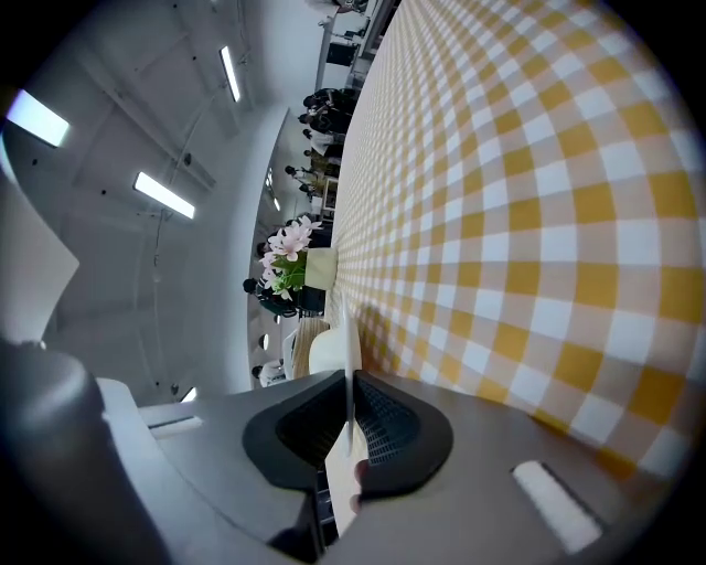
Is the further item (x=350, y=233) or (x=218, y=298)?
(x=218, y=298)

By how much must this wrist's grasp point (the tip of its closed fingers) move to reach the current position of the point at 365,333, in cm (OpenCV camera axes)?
(1.8, -0.1, 6.5)

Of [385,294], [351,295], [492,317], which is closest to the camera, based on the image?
[492,317]

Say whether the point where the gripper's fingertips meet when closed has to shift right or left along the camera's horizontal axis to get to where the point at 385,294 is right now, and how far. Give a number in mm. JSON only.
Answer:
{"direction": "right", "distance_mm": 32}

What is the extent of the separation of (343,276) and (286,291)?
0.220 metres

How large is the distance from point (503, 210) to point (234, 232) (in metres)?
3.906

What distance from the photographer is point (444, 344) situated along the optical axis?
67 millimetres

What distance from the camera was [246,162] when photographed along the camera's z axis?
2.798 meters

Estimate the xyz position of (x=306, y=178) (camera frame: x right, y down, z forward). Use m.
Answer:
(-1.187, -2.598, 3.573)

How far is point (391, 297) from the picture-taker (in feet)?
0.407

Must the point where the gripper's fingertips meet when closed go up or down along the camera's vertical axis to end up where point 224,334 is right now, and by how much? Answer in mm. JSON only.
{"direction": "down", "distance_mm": 992}

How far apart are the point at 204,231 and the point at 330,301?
12.869 ft

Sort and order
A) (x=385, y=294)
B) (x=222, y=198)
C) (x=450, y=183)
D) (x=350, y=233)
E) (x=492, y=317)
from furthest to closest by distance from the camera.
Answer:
1. (x=222, y=198)
2. (x=350, y=233)
3. (x=385, y=294)
4. (x=450, y=183)
5. (x=492, y=317)

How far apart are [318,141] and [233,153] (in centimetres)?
196.7

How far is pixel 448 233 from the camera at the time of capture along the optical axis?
69 mm

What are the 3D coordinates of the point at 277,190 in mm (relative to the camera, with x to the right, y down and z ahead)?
(-2208, -2697, 4138)

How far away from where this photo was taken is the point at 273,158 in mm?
3106

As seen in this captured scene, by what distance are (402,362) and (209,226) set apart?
4.187 metres

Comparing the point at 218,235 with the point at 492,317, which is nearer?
the point at 492,317

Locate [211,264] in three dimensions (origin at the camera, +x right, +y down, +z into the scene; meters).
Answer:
(-2.908, -0.416, 2.754)

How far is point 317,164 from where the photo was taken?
11.901 ft

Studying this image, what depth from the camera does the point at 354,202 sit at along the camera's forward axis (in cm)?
28.4

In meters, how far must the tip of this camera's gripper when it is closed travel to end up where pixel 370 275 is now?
0.095

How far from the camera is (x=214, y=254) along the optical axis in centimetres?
276.7

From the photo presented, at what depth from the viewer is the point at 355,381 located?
0.317 feet

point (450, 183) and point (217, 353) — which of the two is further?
point (217, 353)

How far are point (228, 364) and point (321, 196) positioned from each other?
13.282ft
